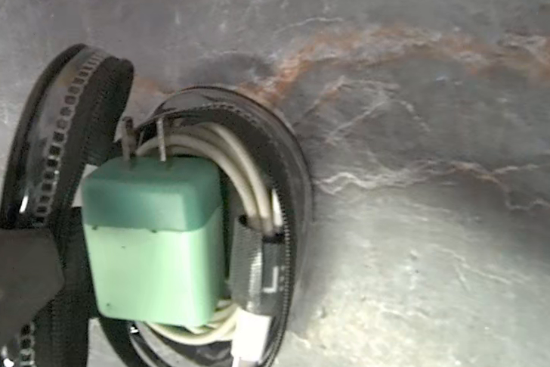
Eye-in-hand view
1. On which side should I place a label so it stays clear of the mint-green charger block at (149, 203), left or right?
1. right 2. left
1
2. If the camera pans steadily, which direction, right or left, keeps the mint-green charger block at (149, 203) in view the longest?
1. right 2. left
2
